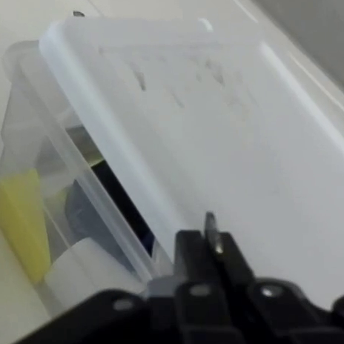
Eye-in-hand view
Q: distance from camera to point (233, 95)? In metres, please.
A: Looks like 0.329 meters.
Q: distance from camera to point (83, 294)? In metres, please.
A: Looks like 0.282 meters.
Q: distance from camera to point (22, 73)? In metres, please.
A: Looks like 0.251 meters.
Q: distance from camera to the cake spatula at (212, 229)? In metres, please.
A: Looks like 0.172 meters.
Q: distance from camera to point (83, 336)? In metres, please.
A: Looks like 0.105 meters.
